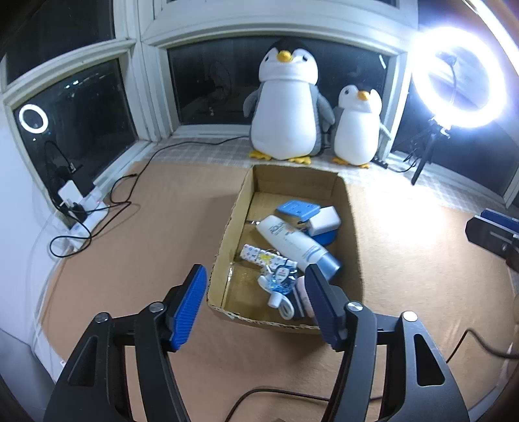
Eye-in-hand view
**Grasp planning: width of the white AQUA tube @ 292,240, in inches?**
Roughly 1.7 inches

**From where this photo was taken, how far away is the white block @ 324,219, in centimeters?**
Roughly 28.4 centimeters

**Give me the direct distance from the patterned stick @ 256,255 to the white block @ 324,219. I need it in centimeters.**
Roughly 11.3 centimeters

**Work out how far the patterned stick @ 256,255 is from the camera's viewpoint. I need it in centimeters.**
Roughly 27.4 centimeters

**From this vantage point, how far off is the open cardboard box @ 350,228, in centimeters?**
Roughly 25.6 centimeters

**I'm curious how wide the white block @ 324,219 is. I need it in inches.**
Roughly 1.3 inches

